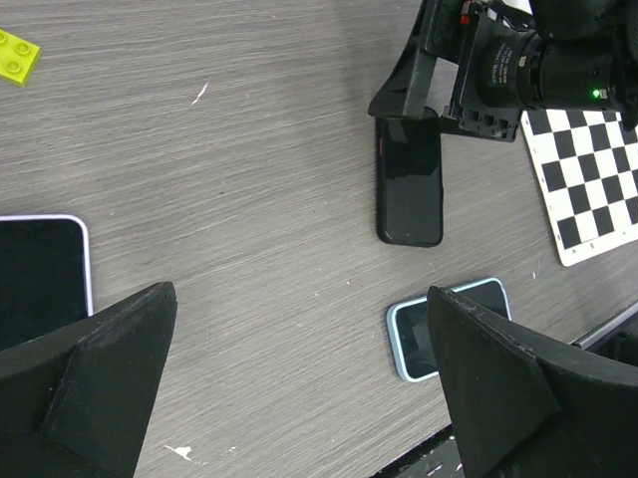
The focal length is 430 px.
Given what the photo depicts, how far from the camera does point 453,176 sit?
48.1 centimetres

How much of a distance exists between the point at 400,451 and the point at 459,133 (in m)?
0.321

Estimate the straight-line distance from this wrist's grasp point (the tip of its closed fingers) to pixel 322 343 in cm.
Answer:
25.1

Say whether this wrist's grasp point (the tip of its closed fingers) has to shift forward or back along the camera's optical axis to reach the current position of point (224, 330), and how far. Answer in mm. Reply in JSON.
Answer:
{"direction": "forward", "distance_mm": 203}

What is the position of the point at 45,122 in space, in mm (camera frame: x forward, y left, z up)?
(315, 206, 87)

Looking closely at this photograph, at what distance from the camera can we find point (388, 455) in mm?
402

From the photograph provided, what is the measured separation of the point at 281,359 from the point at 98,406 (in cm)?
28.7

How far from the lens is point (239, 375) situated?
353mm

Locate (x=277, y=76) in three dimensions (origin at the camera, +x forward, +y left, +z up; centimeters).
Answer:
(40.3, 3.9, 15.3)

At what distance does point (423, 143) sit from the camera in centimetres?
45.3

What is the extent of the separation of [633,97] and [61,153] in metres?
0.397

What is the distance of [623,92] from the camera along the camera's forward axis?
0.273 meters

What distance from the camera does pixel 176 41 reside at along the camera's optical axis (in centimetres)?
36.7

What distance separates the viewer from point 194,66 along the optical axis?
37.1 cm

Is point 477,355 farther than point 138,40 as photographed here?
No

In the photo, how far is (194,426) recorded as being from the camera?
333 mm

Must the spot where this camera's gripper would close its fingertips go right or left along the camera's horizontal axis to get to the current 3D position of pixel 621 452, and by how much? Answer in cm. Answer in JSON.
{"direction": "right", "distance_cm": 4.9}

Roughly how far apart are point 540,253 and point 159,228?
1.436ft

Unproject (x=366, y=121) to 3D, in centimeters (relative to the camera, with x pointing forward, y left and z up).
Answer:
(44.1, -4.8, 11.9)

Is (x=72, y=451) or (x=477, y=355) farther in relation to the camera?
(x=477, y=355)

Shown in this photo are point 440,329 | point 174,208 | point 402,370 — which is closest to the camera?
point 440,329

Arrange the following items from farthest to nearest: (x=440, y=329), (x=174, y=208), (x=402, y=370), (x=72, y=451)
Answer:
1. (x=402, y=370)
2. (x=174, y=208)
3. (x=440, y=329)
4. (x=72, y=451)

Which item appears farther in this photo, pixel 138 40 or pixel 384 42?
pixel 384 42

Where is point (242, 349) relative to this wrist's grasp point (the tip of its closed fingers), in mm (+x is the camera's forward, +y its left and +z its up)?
(208, 56, -73)

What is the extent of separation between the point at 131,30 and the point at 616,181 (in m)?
0.633

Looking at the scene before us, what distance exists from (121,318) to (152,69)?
0.311 m

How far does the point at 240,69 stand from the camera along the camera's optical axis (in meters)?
0.389
